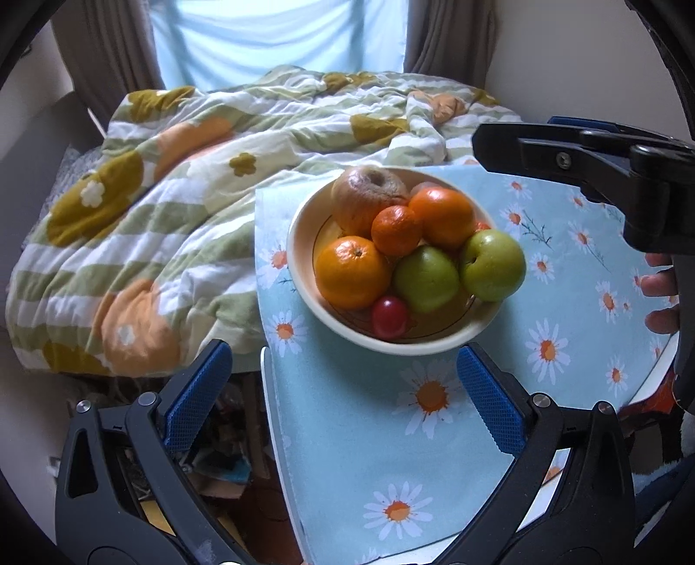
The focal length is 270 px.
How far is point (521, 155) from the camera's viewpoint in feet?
0.241

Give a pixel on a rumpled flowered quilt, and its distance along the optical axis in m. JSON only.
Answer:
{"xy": [173, 195], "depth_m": 0.502}

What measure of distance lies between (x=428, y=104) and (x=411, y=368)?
0.842m

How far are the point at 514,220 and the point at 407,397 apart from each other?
0.822 feet

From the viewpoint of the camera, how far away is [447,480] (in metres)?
0.145

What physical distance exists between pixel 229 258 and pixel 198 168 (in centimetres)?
29.0

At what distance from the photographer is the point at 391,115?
75.4cm

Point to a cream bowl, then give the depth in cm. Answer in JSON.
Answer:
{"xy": [304, 208], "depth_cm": 24.0}

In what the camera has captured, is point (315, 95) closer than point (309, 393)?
No

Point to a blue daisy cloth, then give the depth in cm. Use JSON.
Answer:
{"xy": [391, 434], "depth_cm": 17.0}

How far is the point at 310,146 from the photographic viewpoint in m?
0.633

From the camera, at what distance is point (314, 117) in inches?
26.80

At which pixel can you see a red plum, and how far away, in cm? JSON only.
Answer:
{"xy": [389, 317], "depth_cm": 18.2}

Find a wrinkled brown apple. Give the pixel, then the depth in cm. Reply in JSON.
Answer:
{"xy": [367, 197], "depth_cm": 20.4}

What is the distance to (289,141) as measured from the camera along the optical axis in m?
0.610

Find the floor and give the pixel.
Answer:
(262, 508)

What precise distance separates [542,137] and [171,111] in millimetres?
929

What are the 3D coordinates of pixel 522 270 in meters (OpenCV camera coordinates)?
(0.132, 0.003, 0.169)

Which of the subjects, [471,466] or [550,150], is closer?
[550,150]

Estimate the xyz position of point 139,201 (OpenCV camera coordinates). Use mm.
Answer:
(-521, -161, 514)

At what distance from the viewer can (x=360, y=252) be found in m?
0.190

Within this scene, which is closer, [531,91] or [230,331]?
[230,331]

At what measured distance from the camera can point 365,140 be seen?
65.1 cm
